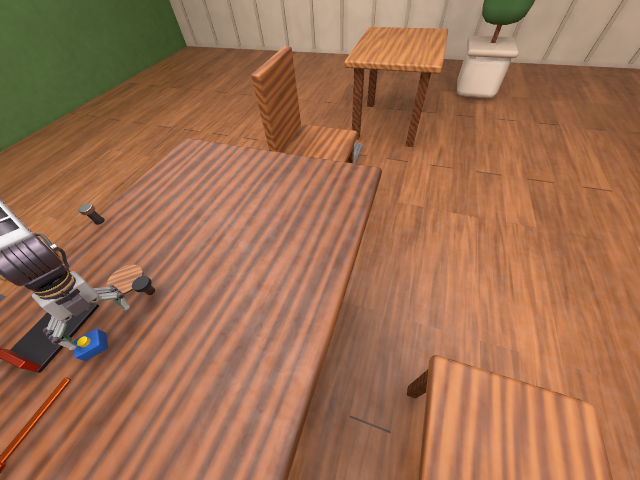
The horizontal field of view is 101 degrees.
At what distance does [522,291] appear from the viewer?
1478mm

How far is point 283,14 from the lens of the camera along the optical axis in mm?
3741

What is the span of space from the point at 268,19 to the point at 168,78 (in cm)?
169.4

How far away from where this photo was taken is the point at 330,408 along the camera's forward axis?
47.00 inches

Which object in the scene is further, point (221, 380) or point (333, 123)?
point (333, 123)

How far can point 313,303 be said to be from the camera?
698 millimetres

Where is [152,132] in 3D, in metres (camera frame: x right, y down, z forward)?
(-1.798, -1.154, 2.821)

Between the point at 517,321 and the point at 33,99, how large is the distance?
16.094 feet

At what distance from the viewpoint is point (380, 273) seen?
63.11 inches

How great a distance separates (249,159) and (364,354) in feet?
3.538

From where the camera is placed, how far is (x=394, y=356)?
131.1 centimetres

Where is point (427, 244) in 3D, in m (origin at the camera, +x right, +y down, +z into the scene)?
(0.701, 0.029, 1.713)

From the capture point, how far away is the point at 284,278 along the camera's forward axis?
0.750 metres

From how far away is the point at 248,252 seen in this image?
0.814 m

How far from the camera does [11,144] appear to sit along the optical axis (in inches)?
111.46

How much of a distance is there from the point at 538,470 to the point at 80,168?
3.590 metres

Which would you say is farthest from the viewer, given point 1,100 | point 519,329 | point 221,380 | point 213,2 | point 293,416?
point 213,2

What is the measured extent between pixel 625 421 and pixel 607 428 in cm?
9.0

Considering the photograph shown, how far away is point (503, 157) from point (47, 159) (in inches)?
168.46

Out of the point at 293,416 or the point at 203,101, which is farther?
the point at 203,101

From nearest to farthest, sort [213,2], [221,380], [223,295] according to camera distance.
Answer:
[221,380] < [223,295] < [213,2]

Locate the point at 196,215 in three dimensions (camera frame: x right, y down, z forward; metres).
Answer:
(-0.436, -0.086, 0.928)

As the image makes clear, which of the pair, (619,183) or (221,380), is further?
(619,183)
